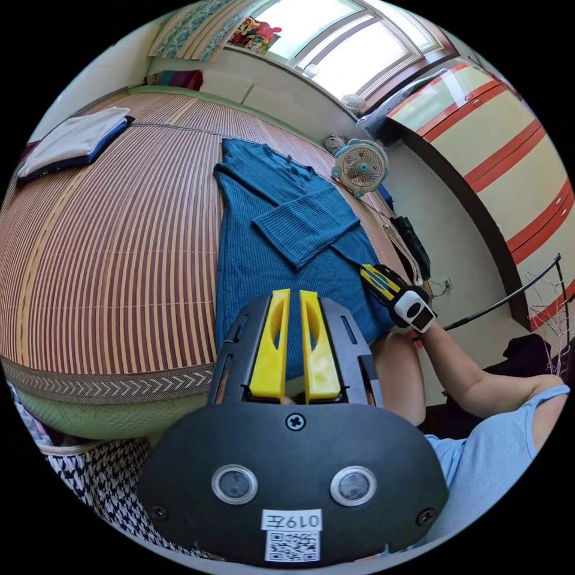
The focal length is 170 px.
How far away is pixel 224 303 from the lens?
0.738 ft

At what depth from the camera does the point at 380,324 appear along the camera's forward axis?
45.0cm

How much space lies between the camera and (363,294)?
46.7cm

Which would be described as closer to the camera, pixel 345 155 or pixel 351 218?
pixel 351 218

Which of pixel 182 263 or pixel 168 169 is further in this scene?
pixel 168 169

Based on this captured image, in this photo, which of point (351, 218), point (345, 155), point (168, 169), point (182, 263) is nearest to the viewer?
point (182, 263)

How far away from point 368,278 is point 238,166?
0.47 m

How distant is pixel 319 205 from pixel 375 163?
67.4 centimetres

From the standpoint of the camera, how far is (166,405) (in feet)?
0.49

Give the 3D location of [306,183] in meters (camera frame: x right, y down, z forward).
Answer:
(0.057, -0.405, 0.550)

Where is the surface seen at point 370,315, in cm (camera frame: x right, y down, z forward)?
(22.6, 6.5, 44.4)

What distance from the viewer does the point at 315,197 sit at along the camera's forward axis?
514mm

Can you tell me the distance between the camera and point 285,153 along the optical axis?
62.8cm

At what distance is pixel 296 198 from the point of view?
1.472 feet

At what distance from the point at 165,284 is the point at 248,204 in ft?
0.78

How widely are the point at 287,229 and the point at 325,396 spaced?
1.183 ft

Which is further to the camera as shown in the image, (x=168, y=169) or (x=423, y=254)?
(x=423, y=254)

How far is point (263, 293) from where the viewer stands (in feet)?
0.93

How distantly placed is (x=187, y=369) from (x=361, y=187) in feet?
3.78

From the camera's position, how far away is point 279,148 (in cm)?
62.2

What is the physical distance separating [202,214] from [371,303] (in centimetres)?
48.1

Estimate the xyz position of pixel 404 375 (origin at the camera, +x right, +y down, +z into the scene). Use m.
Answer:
(0.322, 0.236, 0.376)

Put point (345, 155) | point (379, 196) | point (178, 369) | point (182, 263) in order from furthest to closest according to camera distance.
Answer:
point (379, 196), point (345, 155), point (182, 263), point (178, 369)
